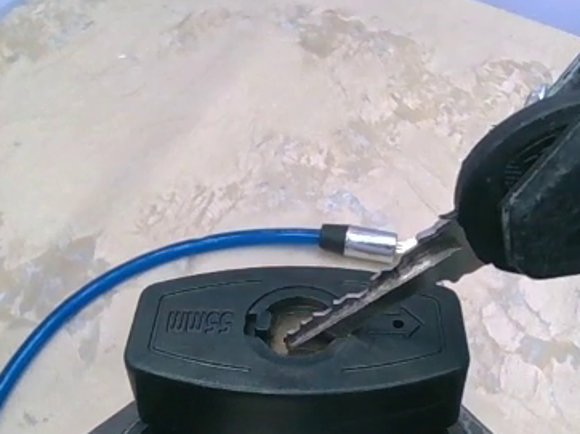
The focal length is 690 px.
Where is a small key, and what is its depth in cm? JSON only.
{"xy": [441, 258], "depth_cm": 10.6}
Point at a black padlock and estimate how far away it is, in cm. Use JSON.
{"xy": [298, 433], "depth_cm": 11.1}
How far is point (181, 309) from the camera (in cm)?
11.7
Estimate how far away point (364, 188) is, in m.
0.600
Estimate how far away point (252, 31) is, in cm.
71.6
